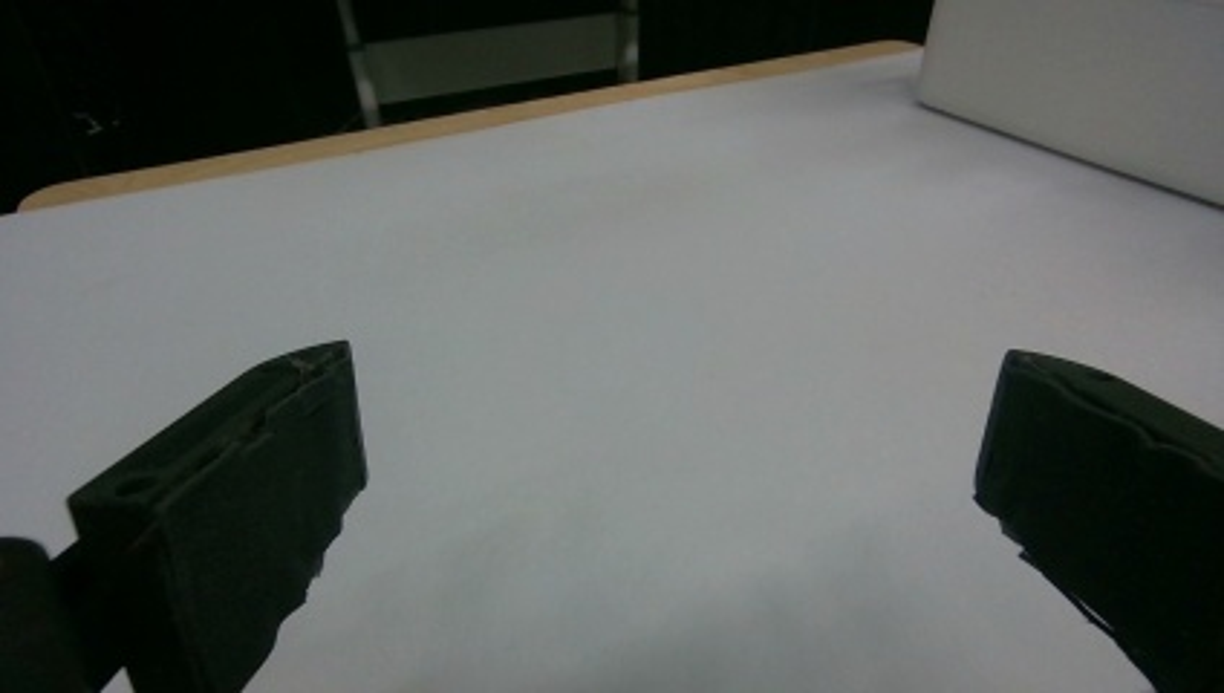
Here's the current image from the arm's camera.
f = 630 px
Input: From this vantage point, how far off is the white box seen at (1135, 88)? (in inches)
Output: roughly 13.5 in
